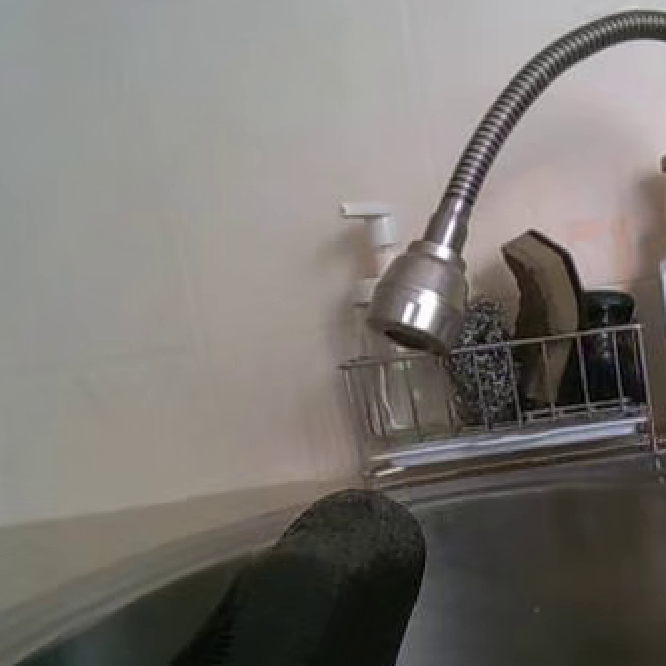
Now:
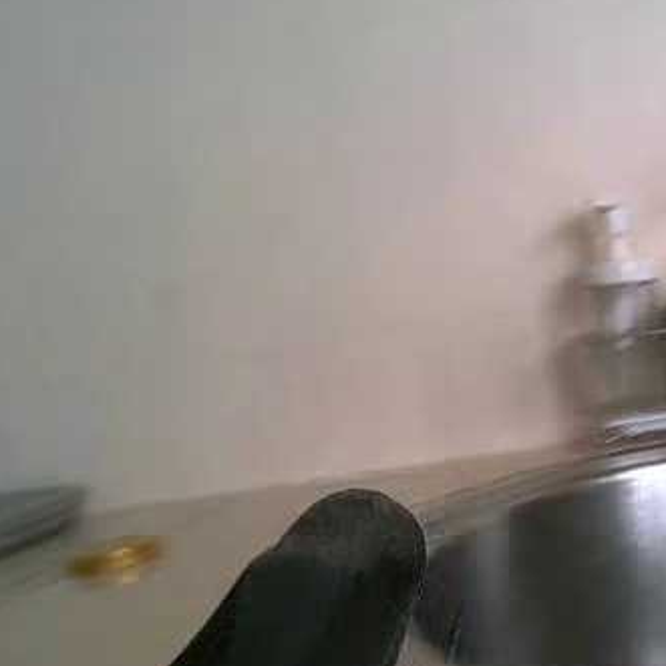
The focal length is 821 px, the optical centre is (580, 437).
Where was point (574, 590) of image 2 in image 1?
hidden
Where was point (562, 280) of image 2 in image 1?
[342, 296]
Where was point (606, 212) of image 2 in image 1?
[372, 221]
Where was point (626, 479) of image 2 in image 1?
hidden
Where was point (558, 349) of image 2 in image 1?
[342, 371]
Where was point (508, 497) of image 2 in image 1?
[232, 546]
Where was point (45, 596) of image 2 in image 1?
out of view
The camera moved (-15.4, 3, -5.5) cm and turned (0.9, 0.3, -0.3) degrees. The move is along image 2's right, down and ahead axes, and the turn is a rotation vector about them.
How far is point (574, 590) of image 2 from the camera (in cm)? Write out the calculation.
Match in image 1: hidden, so can't triangulate
Estimated depth ≈ 51.1 cm
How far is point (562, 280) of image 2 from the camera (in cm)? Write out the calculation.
Match in image 1: (342, 296)
Lens distortion: small
With the camera's turn undone = (342, 296) rotated by (-0.9, -0.3, 0.3) degrees = (339, 308)
Disparity in x = 339 − 562 = -223 px
Pixels from centre = 339 − 580 = -241 px
Depth = (focal length × move right − pixels from centre × move ahead) / disparity = (821 × (-15.4) − (-241) × (-5.5)) / (-223) = (-12643.4 − 1325.5) / (-223) = -13968.9 / (-223) = 62.6 cm
